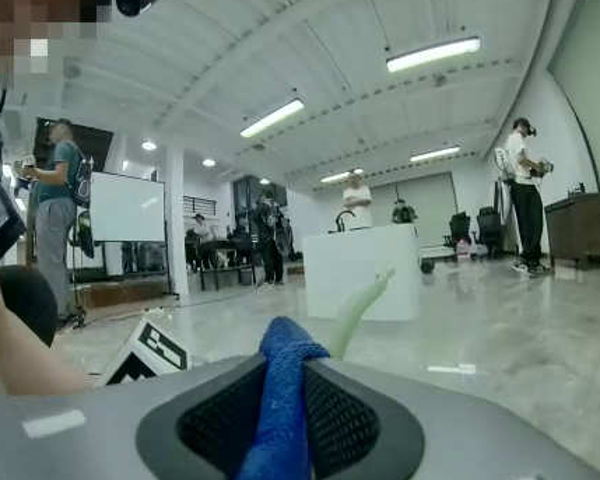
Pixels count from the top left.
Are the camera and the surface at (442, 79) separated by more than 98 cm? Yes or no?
yes

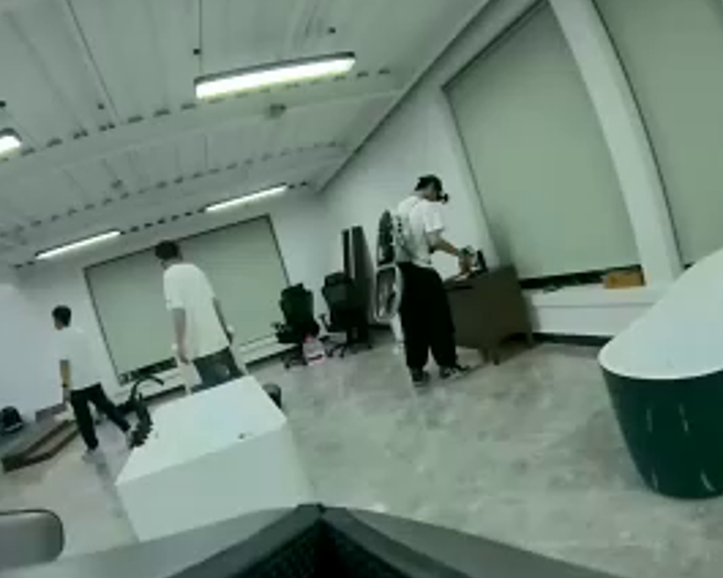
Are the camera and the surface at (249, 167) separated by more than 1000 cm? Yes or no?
no

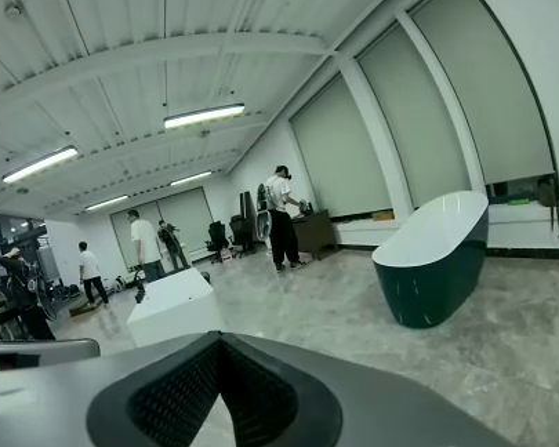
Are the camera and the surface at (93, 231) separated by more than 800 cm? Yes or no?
no

